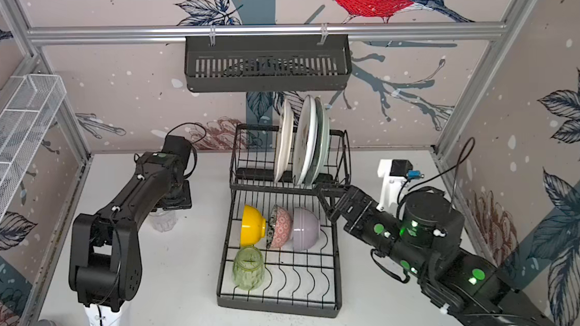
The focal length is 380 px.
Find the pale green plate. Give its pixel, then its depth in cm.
(323, 124), 75.4 cm
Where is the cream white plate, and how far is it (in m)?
(284, 140), 0.758 m
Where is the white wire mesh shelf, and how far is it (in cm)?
(4, 151), 80.8 cm
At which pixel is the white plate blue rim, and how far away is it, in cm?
(307, 144), 74.6 cm
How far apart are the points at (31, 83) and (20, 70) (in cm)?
4.0
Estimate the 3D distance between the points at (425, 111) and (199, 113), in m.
0.705
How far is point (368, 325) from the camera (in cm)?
86.9
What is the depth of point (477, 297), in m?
0.465
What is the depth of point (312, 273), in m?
0.937
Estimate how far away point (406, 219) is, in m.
0.497
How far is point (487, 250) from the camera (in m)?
1.048
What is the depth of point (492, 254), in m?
1.029
